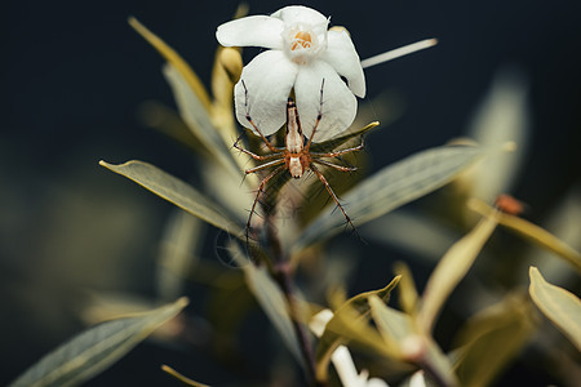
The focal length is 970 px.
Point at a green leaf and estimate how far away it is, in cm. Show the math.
Location: (391, 190)
Edges: (292, 244), (478, 147)
Size in pixels = sqrt((478 - 292)^2 + (244 - 147)^2) = 210 px
Real size: about 3.0 cm
Depth = focal length * real size / size in pixels = 970 * 3.0 / 210 = 13.9 cm
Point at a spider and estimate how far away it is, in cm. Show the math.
Location: (295, 154)
Edges: (245, 118), (355, 230)
Size in pixels = sqrt((355 - 245)^2 + (230 - 118)^2) = 157 px
Real size: about 2.0 cm
Depth = focal length * real size / size in pixels = 970 * 2.0 / 157 = 12.4 cm
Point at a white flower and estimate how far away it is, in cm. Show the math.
Location: (296, 71)
Edges: (227, 22), (354, 114)
Size in pixels = sqrt((354 - 227)^2 + (114 - 22)^2) = 157 px
Real size: about 1.9 cm
Depth = focal length * real size / size in pixels = 970 * 1.9 / 157 = 11.7 cm
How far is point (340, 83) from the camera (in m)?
0.12
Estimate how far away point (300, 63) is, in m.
0.12
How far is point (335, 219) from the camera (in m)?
0.14
